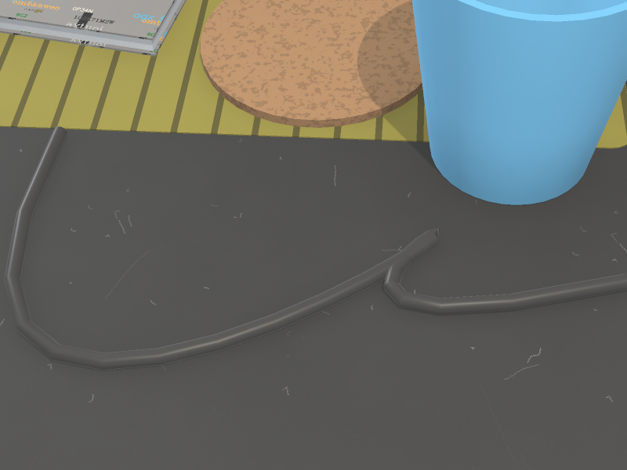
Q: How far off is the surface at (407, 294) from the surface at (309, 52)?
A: 13.2 cm.
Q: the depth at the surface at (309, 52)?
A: 43.9 cm.
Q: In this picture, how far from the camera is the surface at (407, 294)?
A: 35.4 cm.
